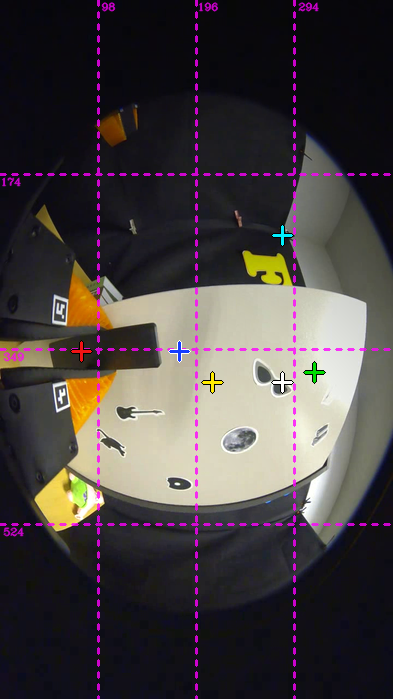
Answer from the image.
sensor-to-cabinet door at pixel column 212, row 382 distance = 15.4 centimeters
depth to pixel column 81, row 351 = 12.1 centimeters
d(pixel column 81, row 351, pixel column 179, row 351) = 9.9 centimeters
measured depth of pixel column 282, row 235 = 70.0 centimeters
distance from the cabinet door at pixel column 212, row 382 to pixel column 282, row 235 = 102.9 centimeters
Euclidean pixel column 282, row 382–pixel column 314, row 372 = 4.9 centimeters
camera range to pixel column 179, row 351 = 15.3 centimeters
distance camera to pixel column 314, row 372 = 14.3 centimeters
